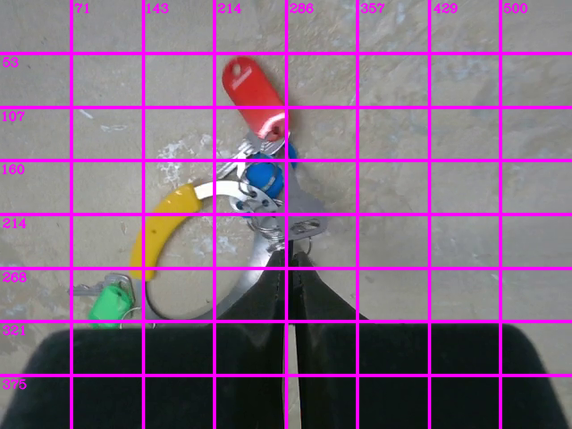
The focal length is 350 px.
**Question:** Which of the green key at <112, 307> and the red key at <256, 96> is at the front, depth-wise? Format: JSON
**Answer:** {"result": "red key"}

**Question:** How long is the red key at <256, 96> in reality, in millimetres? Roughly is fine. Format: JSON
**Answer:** {"result_mm": 49}

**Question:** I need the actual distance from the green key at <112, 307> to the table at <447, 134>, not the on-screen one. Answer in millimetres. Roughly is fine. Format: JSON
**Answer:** {"result_mm": 237}

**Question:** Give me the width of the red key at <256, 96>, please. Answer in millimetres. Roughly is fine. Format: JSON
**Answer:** {"result_mm": 22}

